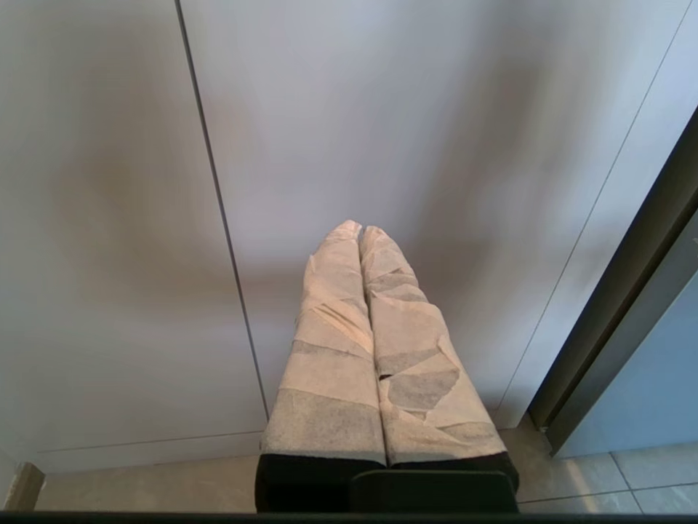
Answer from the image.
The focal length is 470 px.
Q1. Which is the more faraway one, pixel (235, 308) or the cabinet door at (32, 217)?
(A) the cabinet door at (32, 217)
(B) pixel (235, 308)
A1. B

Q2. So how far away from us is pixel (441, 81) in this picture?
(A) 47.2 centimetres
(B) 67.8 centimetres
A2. A

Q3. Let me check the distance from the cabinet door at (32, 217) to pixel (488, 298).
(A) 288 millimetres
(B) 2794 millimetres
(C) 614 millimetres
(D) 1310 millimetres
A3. C

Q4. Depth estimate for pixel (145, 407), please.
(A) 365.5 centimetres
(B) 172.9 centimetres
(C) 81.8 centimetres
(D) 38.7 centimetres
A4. C

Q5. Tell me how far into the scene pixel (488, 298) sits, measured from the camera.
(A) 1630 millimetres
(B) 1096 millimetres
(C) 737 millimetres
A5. C

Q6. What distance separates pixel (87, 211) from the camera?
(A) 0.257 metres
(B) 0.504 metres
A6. B

